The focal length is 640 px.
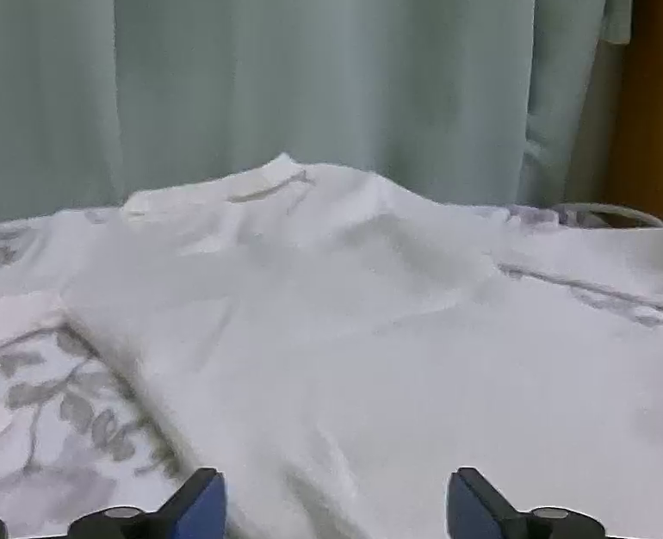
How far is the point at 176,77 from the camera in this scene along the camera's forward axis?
578 mm

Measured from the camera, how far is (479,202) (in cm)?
64.7

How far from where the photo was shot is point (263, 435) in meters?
0.288

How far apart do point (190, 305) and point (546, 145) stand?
410mm

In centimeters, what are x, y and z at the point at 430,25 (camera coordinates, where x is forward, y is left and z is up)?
(57.5, -9.1, 23.3)

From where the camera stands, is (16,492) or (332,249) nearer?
(16,492)

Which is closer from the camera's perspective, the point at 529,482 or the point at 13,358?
the point at 529,482

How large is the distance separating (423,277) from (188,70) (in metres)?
0.307

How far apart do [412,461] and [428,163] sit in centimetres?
39.9

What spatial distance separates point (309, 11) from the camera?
564 millimetres

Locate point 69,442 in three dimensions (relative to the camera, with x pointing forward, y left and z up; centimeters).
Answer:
(28.2, 12.7, -8.1)

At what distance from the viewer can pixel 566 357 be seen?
0.373 metres

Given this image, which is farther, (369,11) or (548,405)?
(369,11)

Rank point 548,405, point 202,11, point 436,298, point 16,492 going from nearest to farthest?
1. point 16,492
2. point 548,405
3. point 436,298
4. point 202,11

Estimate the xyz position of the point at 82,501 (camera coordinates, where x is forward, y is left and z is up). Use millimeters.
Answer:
(248, 108, -97)

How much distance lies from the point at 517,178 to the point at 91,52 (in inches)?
17.35

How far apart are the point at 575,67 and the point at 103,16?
45.4 cm

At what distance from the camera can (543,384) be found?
13.67 inches

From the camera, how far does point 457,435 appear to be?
30.9 cm

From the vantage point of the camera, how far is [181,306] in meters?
0.397

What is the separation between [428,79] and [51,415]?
457 millimetres

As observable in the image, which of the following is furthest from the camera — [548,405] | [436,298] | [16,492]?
[436,298]

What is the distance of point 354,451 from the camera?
11.39 inches
